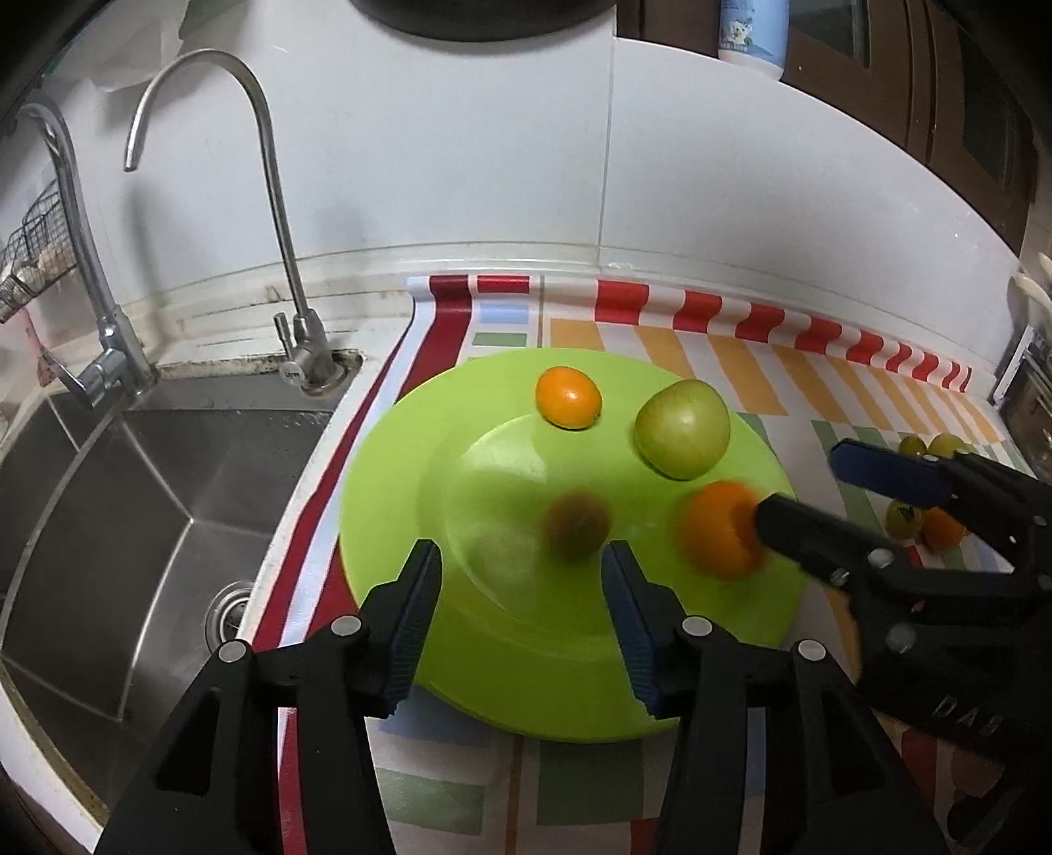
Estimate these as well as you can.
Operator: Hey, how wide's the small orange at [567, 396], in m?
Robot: 0.035
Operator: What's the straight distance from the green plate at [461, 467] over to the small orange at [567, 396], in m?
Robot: 0.066
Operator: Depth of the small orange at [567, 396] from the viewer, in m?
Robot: 0.209
